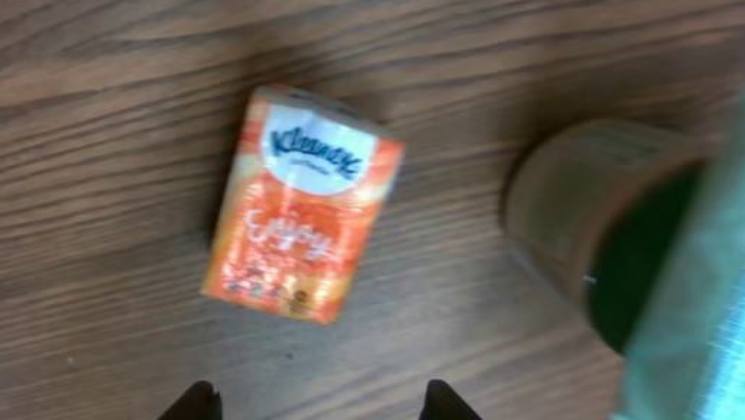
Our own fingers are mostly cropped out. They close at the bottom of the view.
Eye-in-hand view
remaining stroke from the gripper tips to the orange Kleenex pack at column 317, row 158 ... 7.4 centimeters
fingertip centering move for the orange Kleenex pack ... right: 0.2 centimeters, then up: 3.0 centimeters
